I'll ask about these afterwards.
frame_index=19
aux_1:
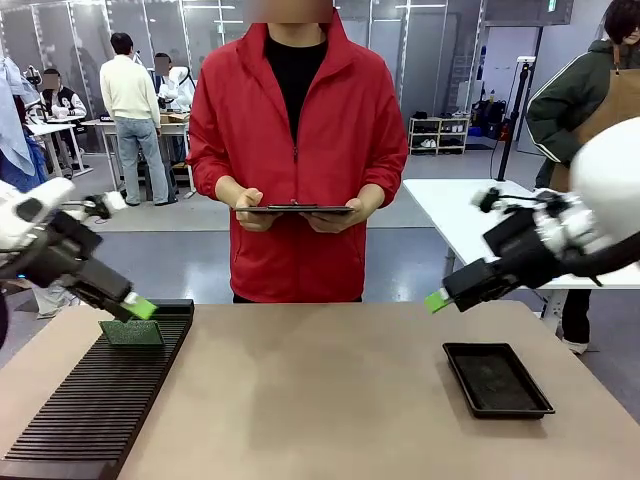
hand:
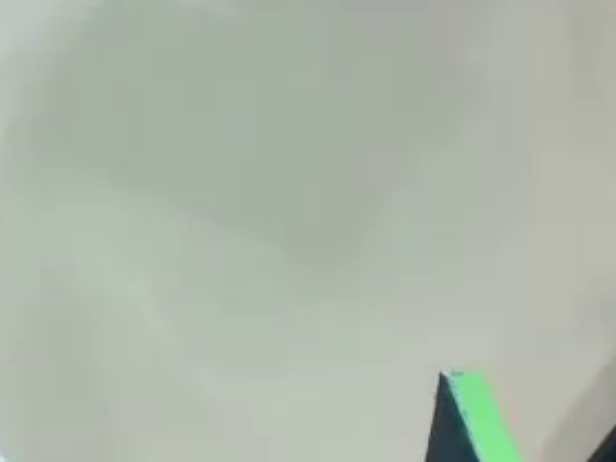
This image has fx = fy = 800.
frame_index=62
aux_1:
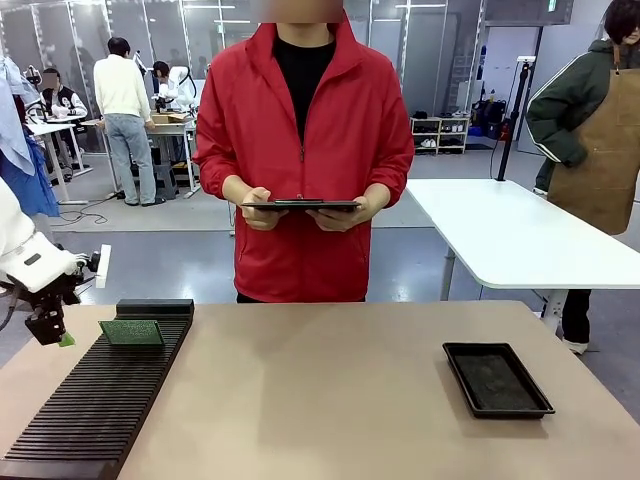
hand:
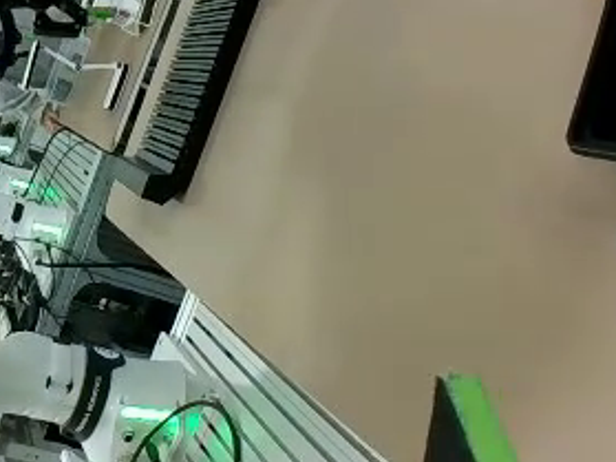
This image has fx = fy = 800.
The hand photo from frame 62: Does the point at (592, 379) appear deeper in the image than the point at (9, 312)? Nope
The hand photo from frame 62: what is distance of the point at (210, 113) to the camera 88.2 cm or so.
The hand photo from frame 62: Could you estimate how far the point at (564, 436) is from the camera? I'd say 35.3 cm.
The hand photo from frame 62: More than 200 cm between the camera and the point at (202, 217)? Nope
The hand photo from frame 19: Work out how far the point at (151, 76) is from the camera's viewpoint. I'd estimate 45.6 cm.
